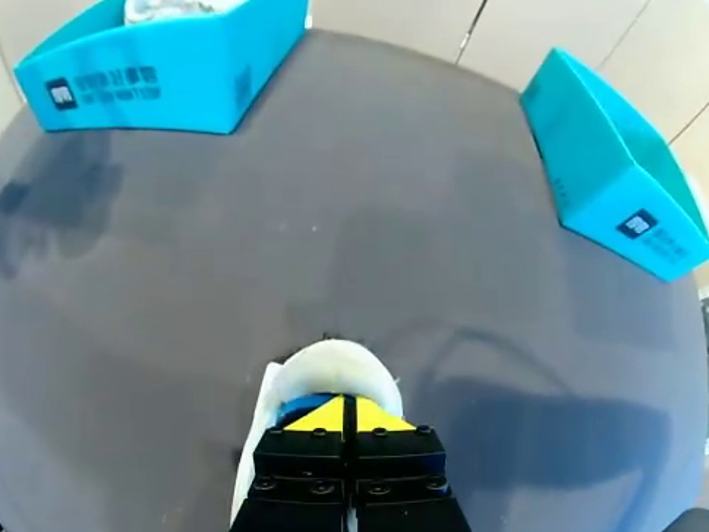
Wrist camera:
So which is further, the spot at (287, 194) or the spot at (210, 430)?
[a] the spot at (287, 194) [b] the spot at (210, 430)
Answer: [a] the spot at (287, 194)
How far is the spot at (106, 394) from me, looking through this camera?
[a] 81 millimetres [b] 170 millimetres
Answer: [b] 170 millimetres
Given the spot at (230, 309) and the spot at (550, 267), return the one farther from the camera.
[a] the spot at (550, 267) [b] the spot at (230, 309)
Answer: [a] the spot at (550, 267)
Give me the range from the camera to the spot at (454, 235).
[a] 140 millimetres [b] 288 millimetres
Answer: [b] 288 millimetres
